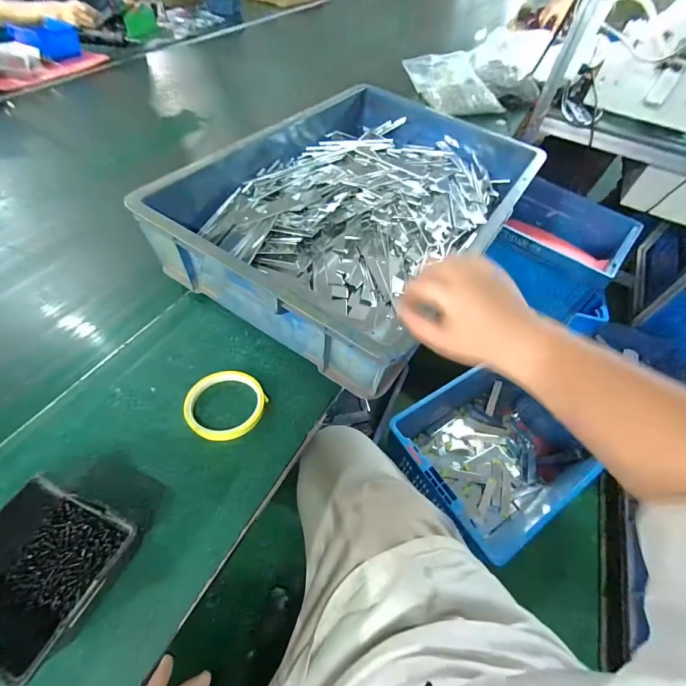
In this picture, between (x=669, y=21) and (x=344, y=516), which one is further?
(x=669, y=21)

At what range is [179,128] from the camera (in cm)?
97.6

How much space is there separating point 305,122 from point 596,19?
37.61 inches

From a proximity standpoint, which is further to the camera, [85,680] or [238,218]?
[238,218]

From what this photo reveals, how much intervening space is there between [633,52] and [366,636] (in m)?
1.57

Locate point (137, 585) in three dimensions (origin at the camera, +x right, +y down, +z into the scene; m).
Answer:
(-0.198, 0.235, 0.342)

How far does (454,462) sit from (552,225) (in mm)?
971

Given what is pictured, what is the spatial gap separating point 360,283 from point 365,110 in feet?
1.54

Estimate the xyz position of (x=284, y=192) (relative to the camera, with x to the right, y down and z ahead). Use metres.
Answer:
(-0.099, -0.255, 0.615)

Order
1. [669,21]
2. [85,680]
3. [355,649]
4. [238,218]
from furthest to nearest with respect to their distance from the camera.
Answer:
[669,21], [238,218], [355,649], [85,680]

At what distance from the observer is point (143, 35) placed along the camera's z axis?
1.21 meters

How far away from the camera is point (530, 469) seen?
1163 mm

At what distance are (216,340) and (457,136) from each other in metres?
0.66

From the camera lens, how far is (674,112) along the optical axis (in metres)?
1.07

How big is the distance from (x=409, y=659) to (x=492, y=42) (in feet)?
5.29

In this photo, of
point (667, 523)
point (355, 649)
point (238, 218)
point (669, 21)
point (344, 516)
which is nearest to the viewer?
point (667, 523)

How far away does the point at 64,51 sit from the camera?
40.93 inches

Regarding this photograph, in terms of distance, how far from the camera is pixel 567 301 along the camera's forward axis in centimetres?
110.1

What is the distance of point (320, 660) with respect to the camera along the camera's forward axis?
0.38 meters

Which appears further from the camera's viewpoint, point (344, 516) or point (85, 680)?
point (344, 516)

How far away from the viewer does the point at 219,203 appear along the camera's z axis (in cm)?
57.9

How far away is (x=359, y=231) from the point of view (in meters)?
0.63

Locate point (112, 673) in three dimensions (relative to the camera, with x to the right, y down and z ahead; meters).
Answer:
(-0.201, 0.289, 0.308)
